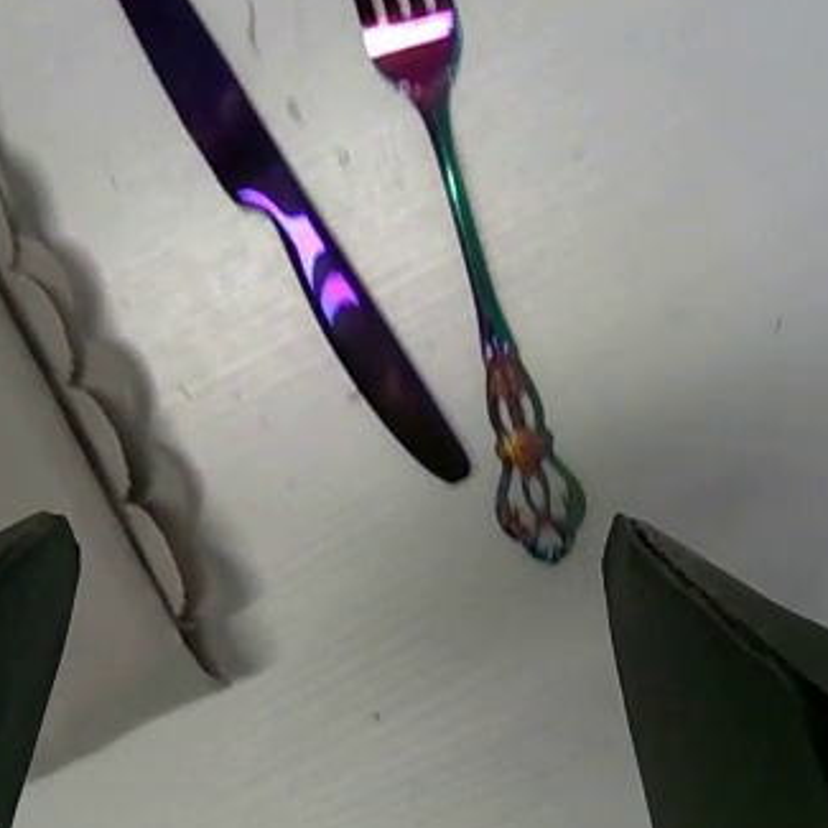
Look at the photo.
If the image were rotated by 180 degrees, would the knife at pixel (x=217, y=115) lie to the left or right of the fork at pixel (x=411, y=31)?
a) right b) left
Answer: a
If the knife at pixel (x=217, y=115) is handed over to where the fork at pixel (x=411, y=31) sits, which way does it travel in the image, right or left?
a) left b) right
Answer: b
